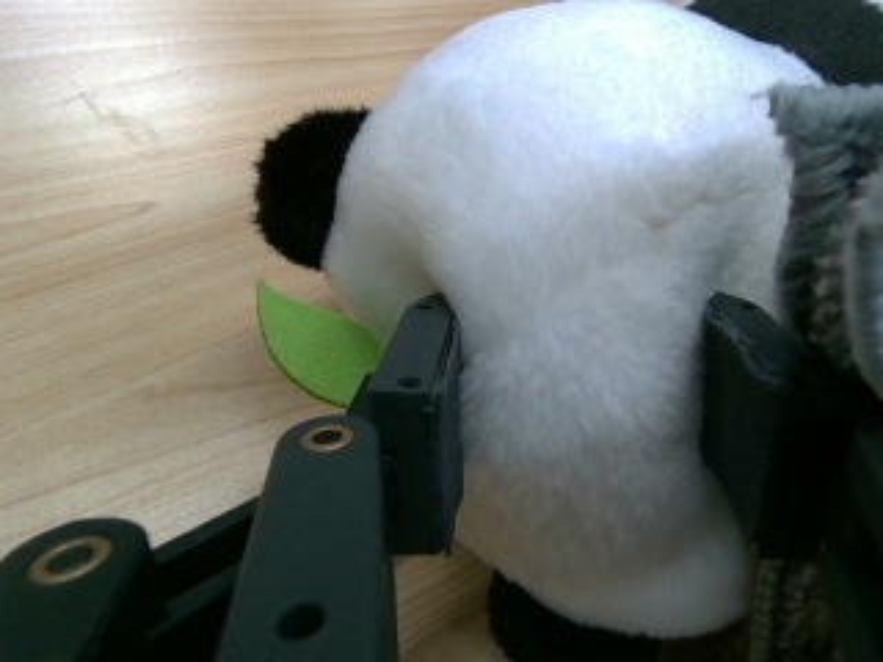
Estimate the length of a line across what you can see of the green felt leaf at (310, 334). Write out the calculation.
True span ≈ 1.8 cm
Edge pixels: (287, 374), (325, 311)
Apparent span = √((325 - 287)² + (374 - 311)²) = 74 px
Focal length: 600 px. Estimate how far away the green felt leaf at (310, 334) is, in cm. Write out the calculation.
Depth = focal length · true span / apparent span = 600 · 1.8 / 74 = 14.6 cm
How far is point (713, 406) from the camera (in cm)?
8.6
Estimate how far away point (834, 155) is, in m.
0.08
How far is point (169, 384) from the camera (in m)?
0.15
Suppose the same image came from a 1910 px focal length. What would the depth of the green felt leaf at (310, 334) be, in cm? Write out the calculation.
Depth = focal length · true span / apparent span = 1910 · 1.8 / 74 = 46.5 cm
